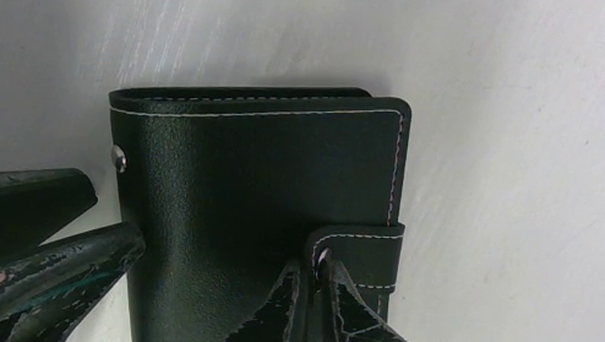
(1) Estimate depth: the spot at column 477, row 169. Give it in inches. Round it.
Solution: Approximately 7 inches.
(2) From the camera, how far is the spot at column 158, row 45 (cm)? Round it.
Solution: Approximately 14 centimeters.
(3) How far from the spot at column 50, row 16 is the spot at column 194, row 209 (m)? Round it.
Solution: Approximately 0.06 meters.
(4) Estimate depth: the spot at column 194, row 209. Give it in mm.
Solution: Approximately 141 millimeters.
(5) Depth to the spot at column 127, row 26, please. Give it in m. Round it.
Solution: Approximately 0.14 meters.
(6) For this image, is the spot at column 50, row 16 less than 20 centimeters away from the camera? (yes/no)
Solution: Yes.
